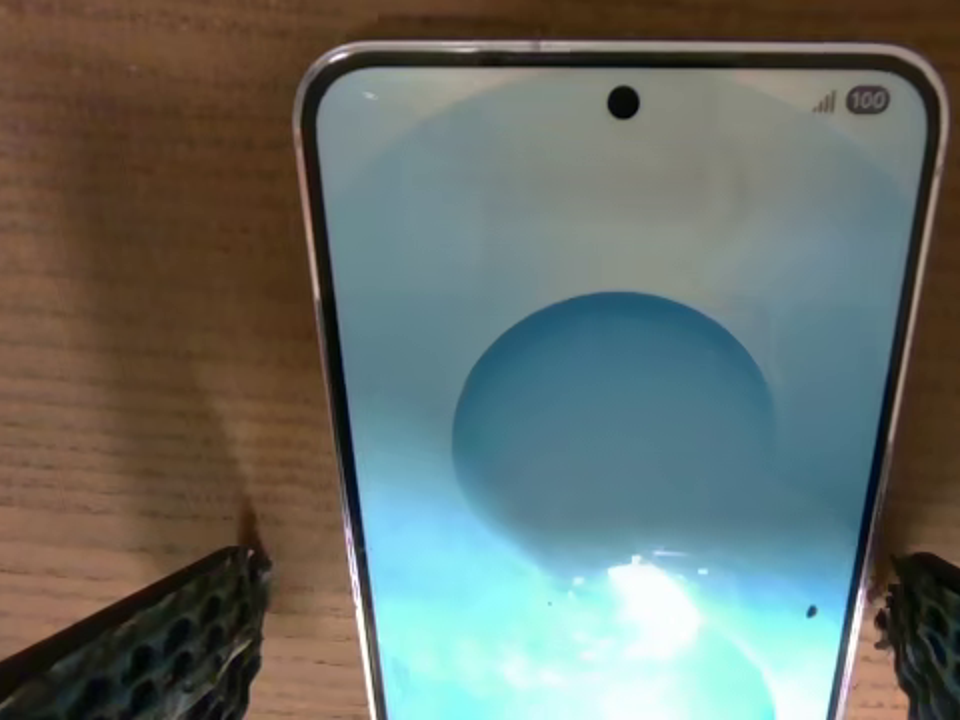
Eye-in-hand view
The up/down offset of the phone located at 619,219 from the tool axis, in the gripper frame, is 2.1in up.
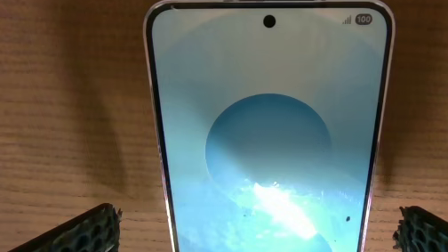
The up/down offset of the phone located at 268,66 from the tool axis, in the gripper frame, is 1.9in up.
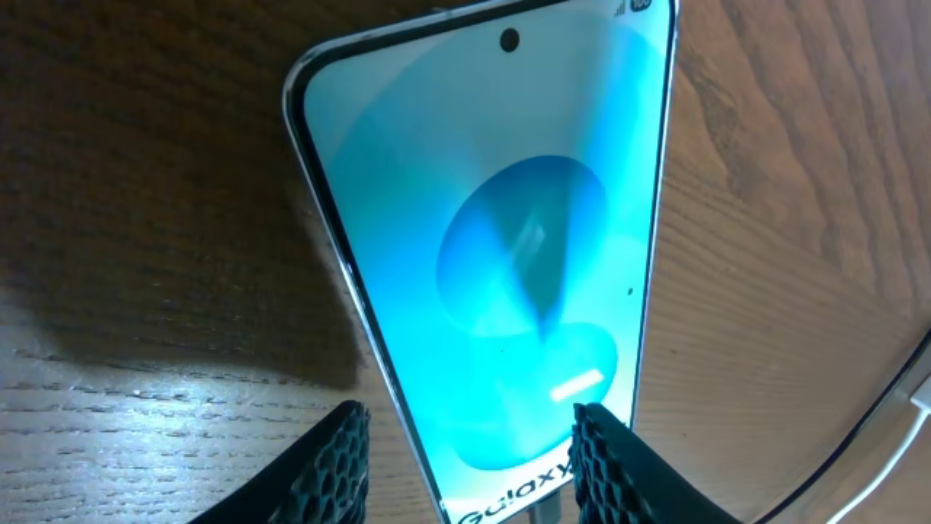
The up/down offset of the phone located at 476,114 from the tool axis, in the gripper frame, is 2.4in up.
